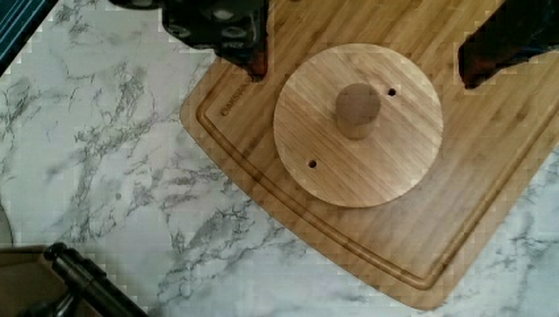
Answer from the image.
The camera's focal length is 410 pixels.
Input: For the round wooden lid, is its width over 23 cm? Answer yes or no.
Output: No
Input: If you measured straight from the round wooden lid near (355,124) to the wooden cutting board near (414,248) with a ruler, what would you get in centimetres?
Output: About 13.8 cm
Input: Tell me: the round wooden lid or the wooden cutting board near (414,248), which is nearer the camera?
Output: The round wooden lid
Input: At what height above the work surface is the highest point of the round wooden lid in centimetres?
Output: About 11.0 cm
